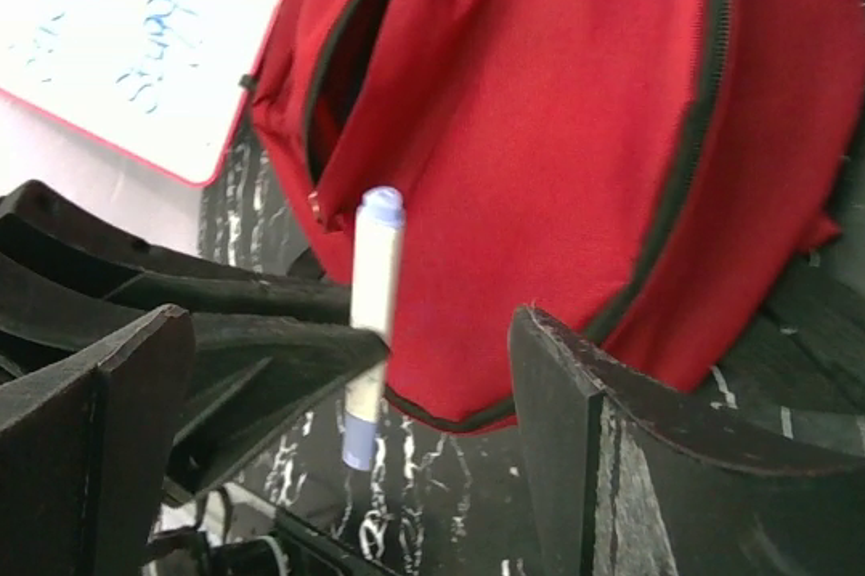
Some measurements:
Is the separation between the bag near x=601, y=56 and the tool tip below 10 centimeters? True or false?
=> False
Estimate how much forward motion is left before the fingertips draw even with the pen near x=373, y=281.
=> Close to 1.6 inches.
